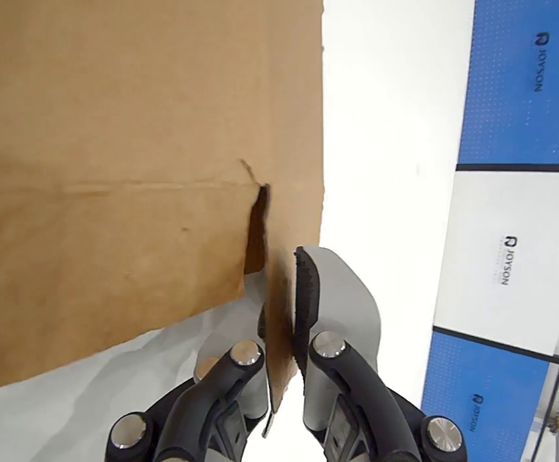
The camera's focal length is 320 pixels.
camera to the surface at (434, 58) longer than camera to the surface at (495, 393)?
Answer: Nope
I'd like the distance from the camera to the surface at (481, 41). A rough figure will do. Tell me briefly.
Answer: Depth: 2.2m.
Estimate depth: the surface at (500, 372). A rough figure will do. Tell me briefly.
Answer: Around 2.4m.
